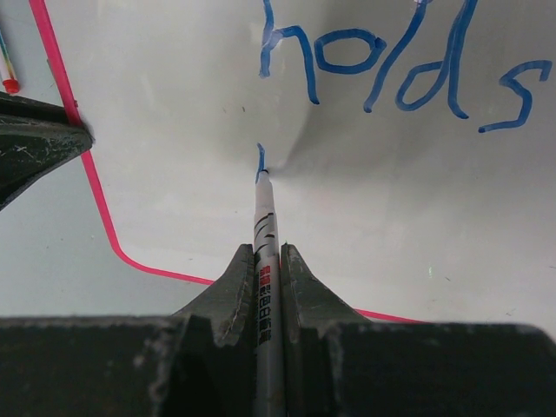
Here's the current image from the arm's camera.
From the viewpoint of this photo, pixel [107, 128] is 17.6 centimeters away.
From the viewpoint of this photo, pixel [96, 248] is 29.0 centimeters away.
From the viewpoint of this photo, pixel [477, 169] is 16.7 centimeters away.
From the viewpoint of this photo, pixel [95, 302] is 29.0 centimeters away.
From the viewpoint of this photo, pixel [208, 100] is 15.8 centimeters away.
